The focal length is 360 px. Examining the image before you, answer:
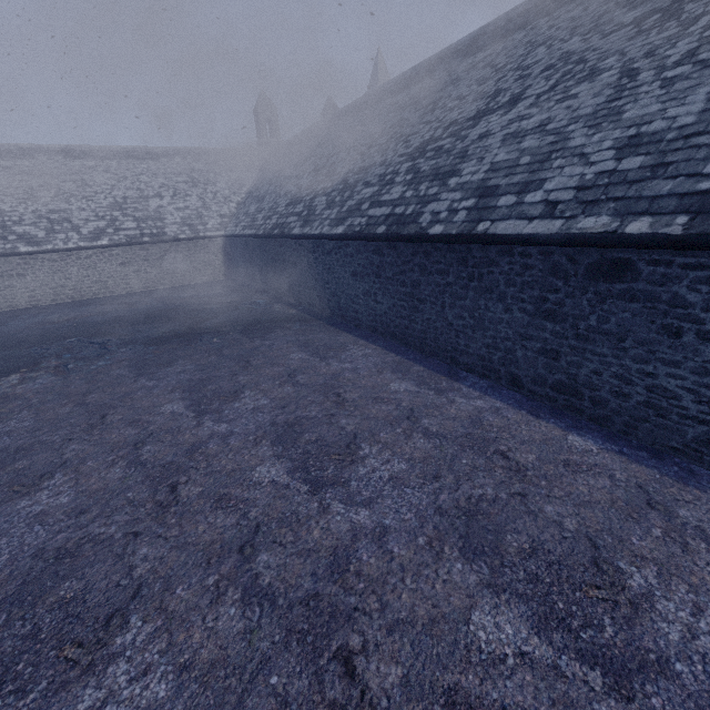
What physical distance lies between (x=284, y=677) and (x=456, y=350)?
21.0 ft

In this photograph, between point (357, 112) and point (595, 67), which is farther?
point (357, 112)

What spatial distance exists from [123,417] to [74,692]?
5.01 meters

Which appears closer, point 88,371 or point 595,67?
point 595,67

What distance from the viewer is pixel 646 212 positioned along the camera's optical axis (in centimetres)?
454

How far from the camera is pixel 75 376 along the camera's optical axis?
927cm

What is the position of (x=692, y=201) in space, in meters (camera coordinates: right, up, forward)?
(4.02, 1.83, 4.22)

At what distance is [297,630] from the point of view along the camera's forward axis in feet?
10.3

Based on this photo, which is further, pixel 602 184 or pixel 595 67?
pixel 595 67

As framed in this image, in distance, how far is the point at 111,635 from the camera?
3213 millimetres

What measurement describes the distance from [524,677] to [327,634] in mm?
1576

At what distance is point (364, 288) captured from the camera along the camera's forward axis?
34.7ft

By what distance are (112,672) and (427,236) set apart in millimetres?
7757

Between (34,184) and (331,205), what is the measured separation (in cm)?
2080

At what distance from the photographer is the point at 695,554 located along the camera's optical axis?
3529mm

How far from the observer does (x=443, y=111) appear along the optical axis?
35.4ft

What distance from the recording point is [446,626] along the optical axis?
3.08 meters

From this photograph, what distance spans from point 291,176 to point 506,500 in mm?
19478

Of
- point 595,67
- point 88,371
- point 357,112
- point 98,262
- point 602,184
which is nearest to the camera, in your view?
point 602,184

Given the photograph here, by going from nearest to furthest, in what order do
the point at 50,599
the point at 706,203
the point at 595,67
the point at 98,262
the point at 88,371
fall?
the point at 50,599 → the point at 706,203 → the point at 595,67 → the point at 88,371 → the point at 98,262

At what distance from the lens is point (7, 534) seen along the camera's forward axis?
442 cm

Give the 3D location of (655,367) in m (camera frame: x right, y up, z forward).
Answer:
(4.04, -0.17, 4.78)

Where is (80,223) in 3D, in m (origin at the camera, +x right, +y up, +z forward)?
(-16.01, 7.67, 20.70)
